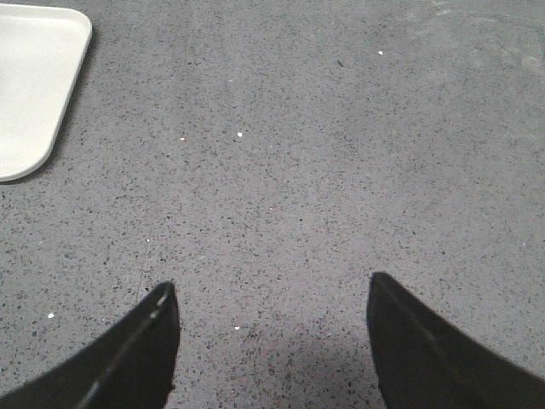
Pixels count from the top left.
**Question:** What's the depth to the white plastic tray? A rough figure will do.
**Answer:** approximately 42 cm

